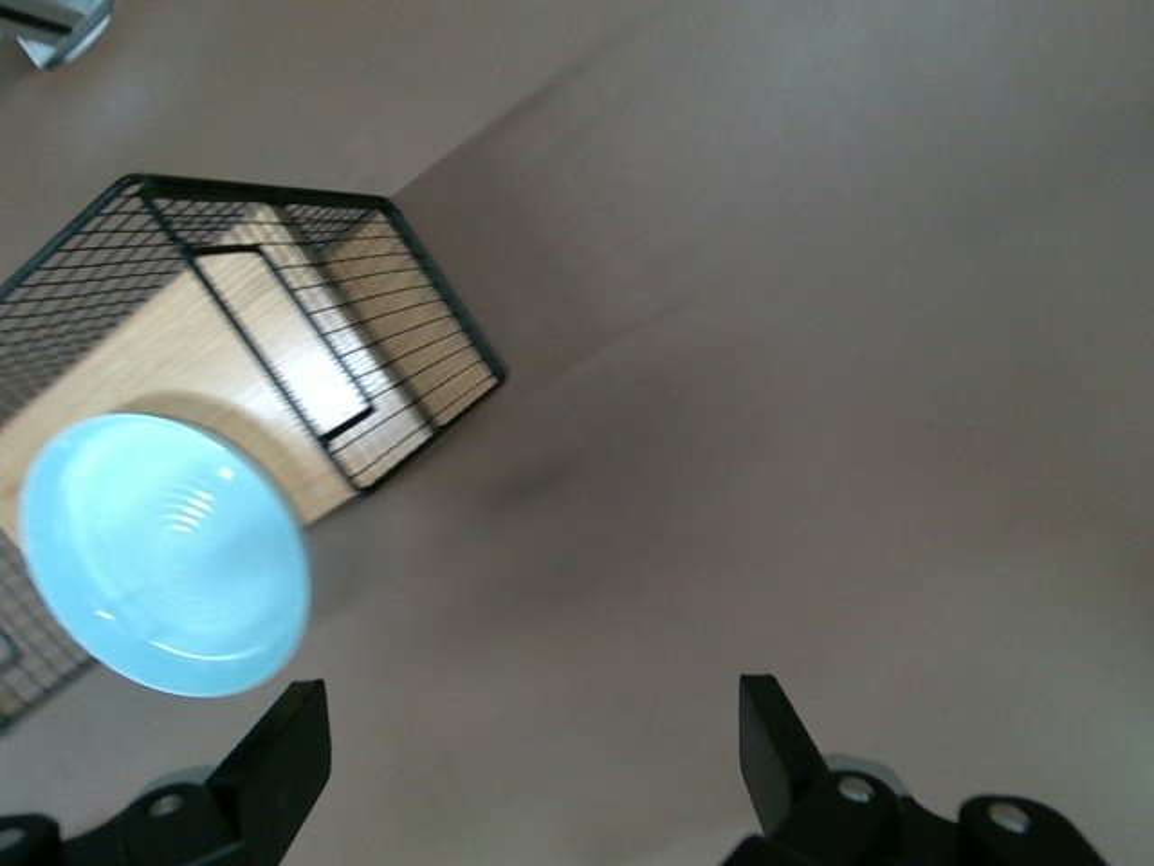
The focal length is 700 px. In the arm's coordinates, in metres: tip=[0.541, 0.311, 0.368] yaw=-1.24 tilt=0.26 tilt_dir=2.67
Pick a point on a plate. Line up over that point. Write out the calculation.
Plate: at (163, 551)
Spot straight below the gripper: (656, 370)
Error right in the picture ≈ -0.284 m
Error up in the picture ≈ -0.082 m
Picture right, in the arm's axes = (cos(yaw), sin(yaw)) = (cos(-1.24), sin(-1.24)) = (0.325, -0.946)
Picture up, in the arm's axes = (-sin(yaw), cos(yaw)) = (0.946, 0.325)
Move = error right × picture right + error up × picture up = -0.284 × (0.325, -0.946) + (-0.082) × (0.946, 0.325) = (-0.170, 0.242) m
New position = tip + move = (0.541, 0.311) + (-0.170, 0.242) = (0.371, 0.553) m
Distance to move = √((-0.170)² + 0.242²) = 0.296 m
Lined up before the move (within 0.02 m)? 0.296 ≥ 0.02, so no
